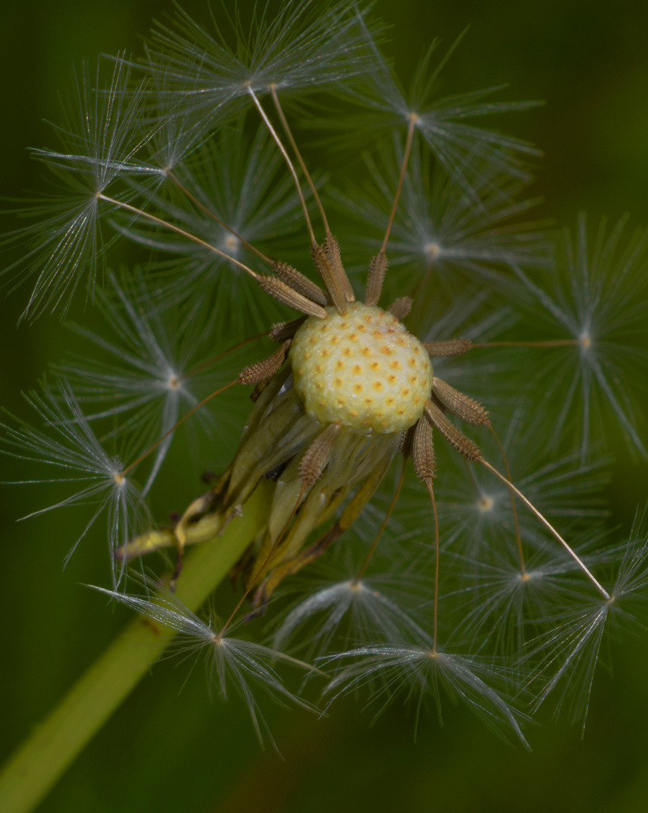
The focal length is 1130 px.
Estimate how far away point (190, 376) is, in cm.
5.9
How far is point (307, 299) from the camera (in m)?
0.04
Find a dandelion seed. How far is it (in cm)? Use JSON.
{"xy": [220, 652], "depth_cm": 4.8}
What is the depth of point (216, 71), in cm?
5.0
